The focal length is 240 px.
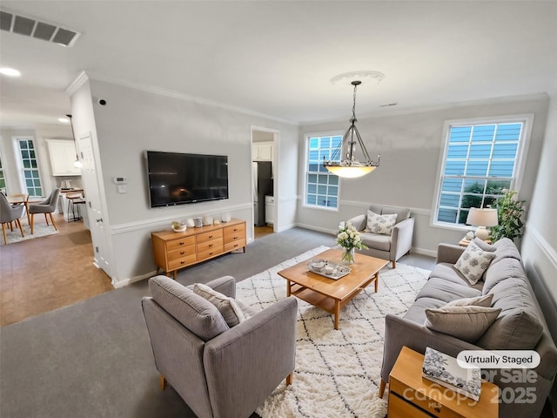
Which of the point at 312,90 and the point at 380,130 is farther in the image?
the point at 380,130

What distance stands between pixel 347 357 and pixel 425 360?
851 millimetres

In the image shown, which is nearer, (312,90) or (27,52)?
(27,52)

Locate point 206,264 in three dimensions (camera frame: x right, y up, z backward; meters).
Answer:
(-1.17, -0.90, -3.84)

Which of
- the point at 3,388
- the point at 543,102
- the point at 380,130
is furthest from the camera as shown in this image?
the point at 380,130

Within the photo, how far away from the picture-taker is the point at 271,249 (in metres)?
4.54

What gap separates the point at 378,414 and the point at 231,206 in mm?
3577

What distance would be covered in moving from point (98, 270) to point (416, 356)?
4.20 m

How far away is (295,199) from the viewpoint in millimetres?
6078

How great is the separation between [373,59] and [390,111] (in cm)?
244

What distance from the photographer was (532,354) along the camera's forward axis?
47.6 inches

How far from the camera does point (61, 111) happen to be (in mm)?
4793

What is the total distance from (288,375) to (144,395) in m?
1.04

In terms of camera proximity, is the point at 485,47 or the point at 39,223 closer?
the point at 485,47

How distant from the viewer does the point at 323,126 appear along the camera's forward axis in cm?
545

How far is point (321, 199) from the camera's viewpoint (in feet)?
19.2

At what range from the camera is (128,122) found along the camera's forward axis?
9.85ft

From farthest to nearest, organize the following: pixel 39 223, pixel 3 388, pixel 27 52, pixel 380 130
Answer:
pixel 39 223, pixel 380 130, pixel 27 52, pixel 3 388

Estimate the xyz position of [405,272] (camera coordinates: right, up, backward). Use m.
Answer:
(1.92, -0.95, -3.57)

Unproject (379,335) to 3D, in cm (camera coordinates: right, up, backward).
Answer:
(97, -122, -227)

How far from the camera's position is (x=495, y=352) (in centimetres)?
129

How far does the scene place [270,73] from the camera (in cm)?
267

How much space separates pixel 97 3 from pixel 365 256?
136 inches
